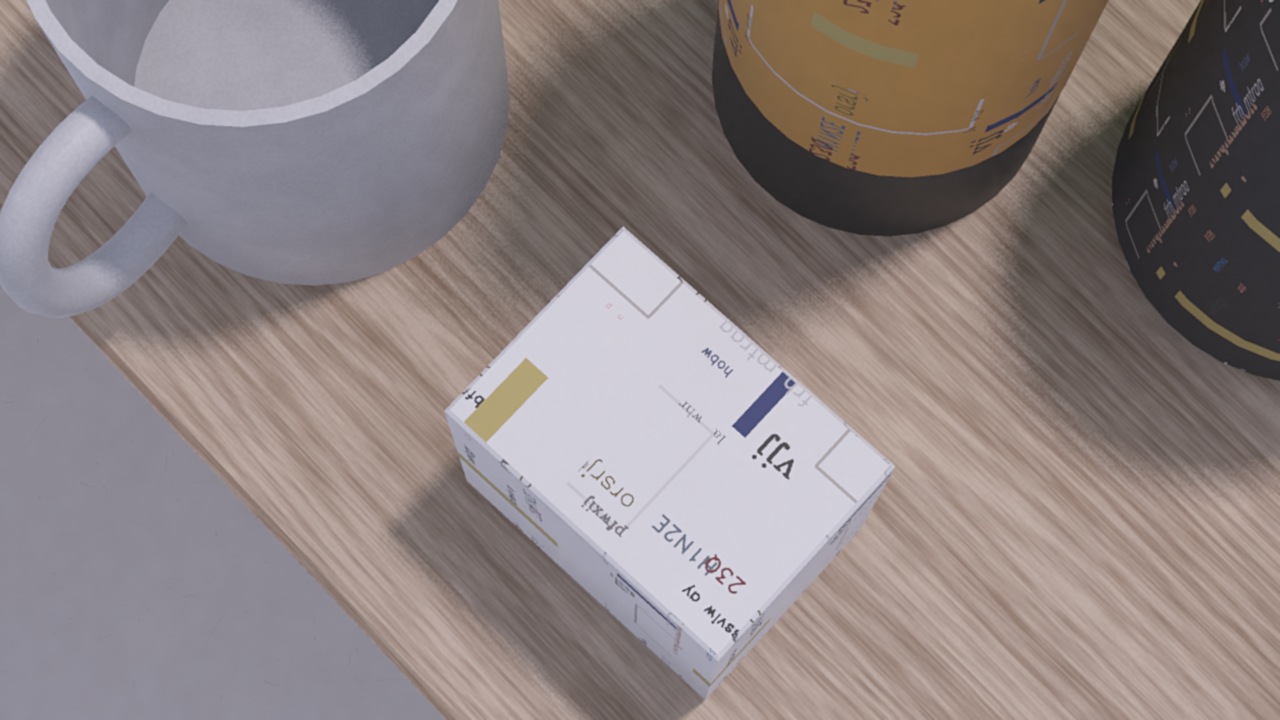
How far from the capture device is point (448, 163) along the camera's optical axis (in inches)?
18.47

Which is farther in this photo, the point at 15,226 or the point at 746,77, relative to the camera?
the point at 746,77

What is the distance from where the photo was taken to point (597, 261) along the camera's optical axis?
1.423 feet

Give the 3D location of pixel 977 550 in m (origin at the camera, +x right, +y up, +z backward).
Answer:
(0.072, -0.041, -0.487)

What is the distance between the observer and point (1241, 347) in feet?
1.571

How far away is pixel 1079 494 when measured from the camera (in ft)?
1.609

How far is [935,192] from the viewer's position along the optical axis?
1.569 feet

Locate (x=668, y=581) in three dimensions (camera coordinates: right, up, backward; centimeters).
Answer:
(0.5, -4.1, -41.8)

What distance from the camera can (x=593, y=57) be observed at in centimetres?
51.5

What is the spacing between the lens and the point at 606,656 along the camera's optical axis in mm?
481

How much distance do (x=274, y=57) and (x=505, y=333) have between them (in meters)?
0.082

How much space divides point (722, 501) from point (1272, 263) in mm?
115

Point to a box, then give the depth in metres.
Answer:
(665, 461), 0.424 metres

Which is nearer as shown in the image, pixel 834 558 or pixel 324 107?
pixel 324 107

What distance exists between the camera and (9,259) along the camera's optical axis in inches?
16.78

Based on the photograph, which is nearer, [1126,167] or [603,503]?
[603,503]

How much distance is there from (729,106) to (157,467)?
0.998m

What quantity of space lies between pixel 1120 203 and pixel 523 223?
0.428 feet
